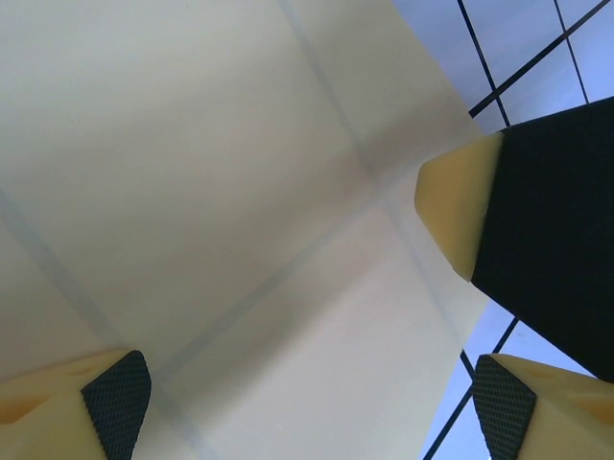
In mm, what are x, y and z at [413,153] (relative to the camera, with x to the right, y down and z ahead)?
(44, -32, 155)

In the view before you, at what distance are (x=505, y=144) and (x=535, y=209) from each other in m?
0.02

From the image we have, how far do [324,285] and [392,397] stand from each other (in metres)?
0.05

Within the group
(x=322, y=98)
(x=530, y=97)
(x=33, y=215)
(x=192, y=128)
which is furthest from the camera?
(x=530, y=97)

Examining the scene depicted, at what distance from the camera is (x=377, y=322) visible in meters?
0.14

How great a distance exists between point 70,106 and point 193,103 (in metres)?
0.03

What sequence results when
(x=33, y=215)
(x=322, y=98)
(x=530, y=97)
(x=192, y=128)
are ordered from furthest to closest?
(x=530, y=97), (x=322, y=98), (x=192, y=128), (x=33, y=215)

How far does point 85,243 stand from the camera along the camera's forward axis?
91 mm

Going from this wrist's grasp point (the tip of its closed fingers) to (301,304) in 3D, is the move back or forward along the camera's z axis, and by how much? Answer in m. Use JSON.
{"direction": "forward", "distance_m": 0.029}

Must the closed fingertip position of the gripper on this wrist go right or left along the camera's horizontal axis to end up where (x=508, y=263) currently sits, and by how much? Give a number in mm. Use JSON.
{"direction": "right", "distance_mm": 44}

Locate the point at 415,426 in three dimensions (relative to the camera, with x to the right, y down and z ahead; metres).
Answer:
(0.043, 0.077, 0.148)

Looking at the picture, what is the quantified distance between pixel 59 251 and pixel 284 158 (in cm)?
6.7

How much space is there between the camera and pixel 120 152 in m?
0.10

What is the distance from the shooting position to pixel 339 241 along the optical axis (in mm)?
132

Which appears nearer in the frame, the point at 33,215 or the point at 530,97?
the point at 33,215

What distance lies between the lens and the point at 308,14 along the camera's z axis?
5.11 inches

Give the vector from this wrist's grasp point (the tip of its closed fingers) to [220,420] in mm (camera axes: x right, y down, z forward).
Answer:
(-25, 19, 12)

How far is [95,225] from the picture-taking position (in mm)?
92

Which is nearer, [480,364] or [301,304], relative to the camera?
[480,364]

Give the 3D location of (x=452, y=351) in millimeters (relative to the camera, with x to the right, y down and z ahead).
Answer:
(63, 51, 162)

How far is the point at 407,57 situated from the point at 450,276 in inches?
3.71

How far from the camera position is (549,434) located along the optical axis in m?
0.07

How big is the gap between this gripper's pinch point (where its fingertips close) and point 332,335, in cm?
3.6

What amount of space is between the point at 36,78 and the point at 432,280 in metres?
0.15

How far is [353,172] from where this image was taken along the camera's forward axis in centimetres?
13.7

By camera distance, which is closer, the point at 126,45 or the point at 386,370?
the point at 126,45

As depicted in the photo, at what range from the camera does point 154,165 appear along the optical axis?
0.10 meters
